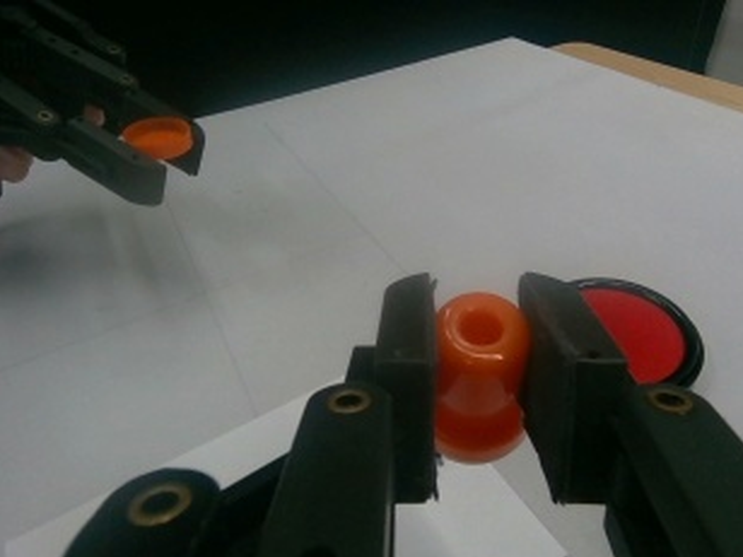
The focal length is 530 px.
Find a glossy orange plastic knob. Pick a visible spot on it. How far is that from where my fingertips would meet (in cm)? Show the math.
Where the fingertips would meet: pixel (472, 319), depth ≈ 11.2 cm
Glossy orange plastic knob: pixel (478, 324), depth ≈ 9.5 cm
Forward = object depth - fingertip depth = 9.5 - 11.2 = -1.7 cm
Right of the fingertips ≈ 0.0 cm
Down from the fingertips ≈ 0.0 cm
Straight-line distance = sqrt(forward^2 + right^2 + down^2) = sqrt((-1.7)^2 + 0.0^2 + 0.0^2) = 1.7 cm
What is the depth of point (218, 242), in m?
0.303
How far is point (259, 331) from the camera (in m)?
0.243
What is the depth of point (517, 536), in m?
0.163
